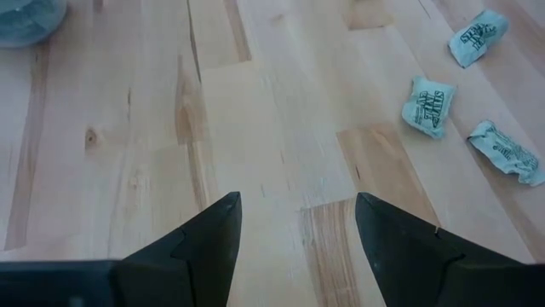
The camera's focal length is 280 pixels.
The z-distance from the camera to the spot at pixel (34, 127) is 20.0 cm.
Of the spot at pixel (83, 93) and the spot at pixel (235, 211), the one with the larger depth is the spot at pixel (83, 93).
The depth gap between the spot at pixel (307, 278) and the farther spot at pixel (249, 152) is 3.3 cm.
Along the camera's viewing axis, the spot at pixel (369, 163) is 18.7 cm out.
The spot at pixel (488, 273) has a depth from the camera of 4.9 cm.
